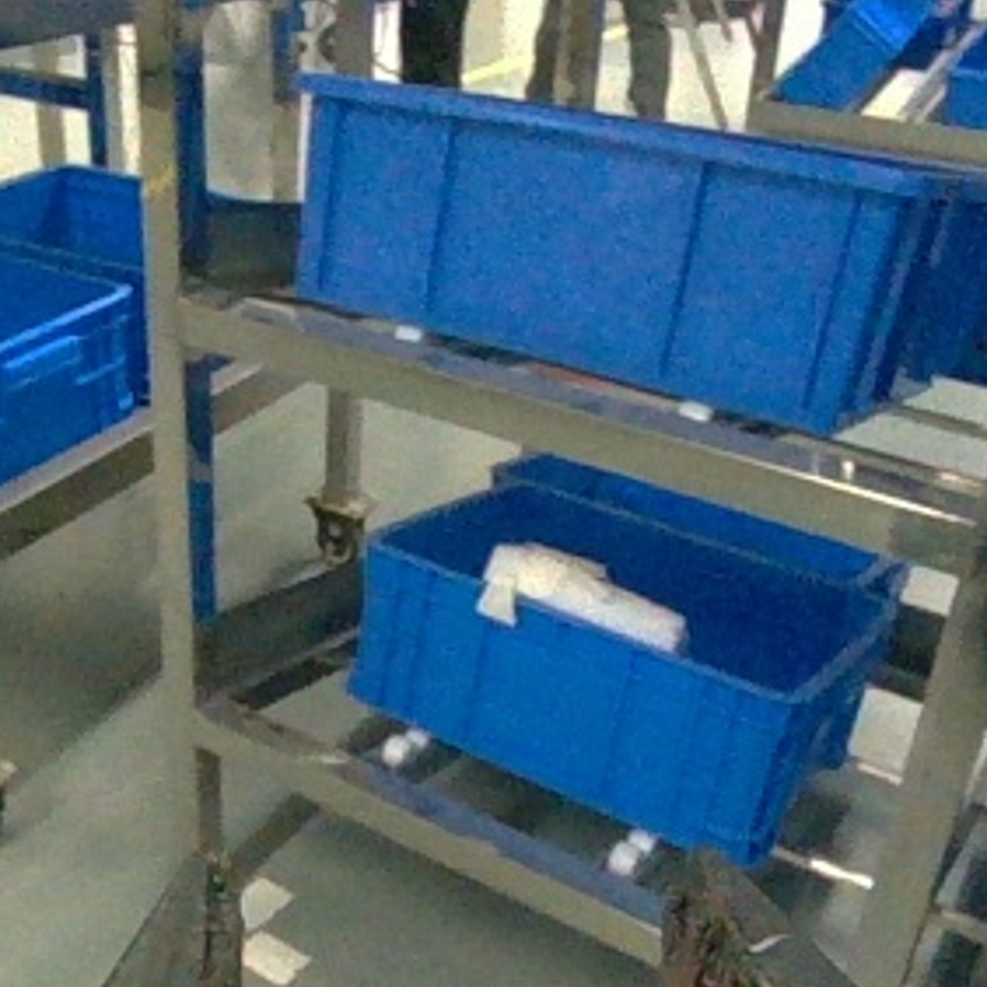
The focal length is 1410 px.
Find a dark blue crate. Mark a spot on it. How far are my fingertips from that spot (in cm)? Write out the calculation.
Where the fingertips would meet: at (446, 887), depth ≈ 10.1 cm
Dark blue crate: at (694, 743), depth ≈ 115.9 cm
Forward = object depth - fingertip depth = 115.9 - 10.1 = 105.8 cm
Right of the fingertips ≈ 29.9 cm
Down from the fingertips ≈ 12.1 cm
Straight-line distance = √(forward² + right² + down²) = √(105.8² + 29.9² + 12.1²) = 110.6 cm
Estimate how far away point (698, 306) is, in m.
0.949
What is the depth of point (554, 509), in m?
1.524
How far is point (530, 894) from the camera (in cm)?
117.3
